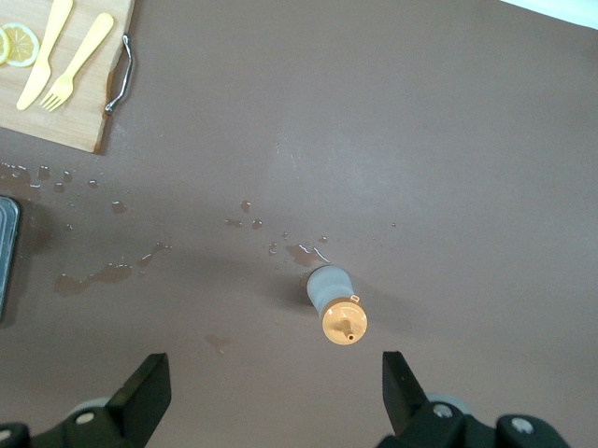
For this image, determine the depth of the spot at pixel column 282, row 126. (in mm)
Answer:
552
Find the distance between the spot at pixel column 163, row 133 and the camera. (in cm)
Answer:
54.4
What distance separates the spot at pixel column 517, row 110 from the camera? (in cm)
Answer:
56.7
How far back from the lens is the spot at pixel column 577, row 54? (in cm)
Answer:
56.2
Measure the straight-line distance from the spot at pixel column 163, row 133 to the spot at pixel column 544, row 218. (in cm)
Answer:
62.1
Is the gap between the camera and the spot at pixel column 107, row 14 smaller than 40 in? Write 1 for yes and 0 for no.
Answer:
1
